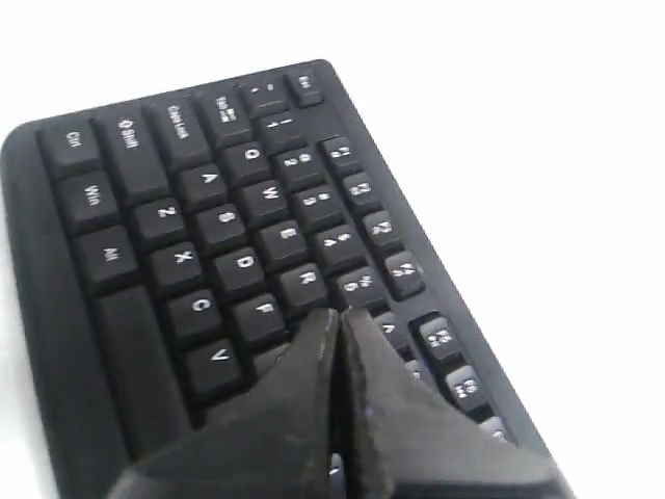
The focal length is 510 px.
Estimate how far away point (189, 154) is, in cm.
19.8
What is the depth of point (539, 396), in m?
0.214
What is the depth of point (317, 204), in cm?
20.1
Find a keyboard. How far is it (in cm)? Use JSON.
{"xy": [183, 222], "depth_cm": 18.6}
